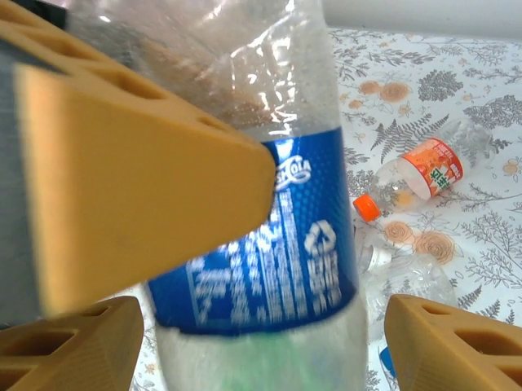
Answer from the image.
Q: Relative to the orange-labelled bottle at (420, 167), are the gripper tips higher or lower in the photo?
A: lower
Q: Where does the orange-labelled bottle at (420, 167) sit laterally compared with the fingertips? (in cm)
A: 16.9 cm to the right
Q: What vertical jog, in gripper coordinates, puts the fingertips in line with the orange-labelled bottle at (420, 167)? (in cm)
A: 5.3 cm down
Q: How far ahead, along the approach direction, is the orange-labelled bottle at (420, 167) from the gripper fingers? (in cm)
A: 25.1 cm
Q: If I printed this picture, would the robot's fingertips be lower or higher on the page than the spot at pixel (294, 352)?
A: higher
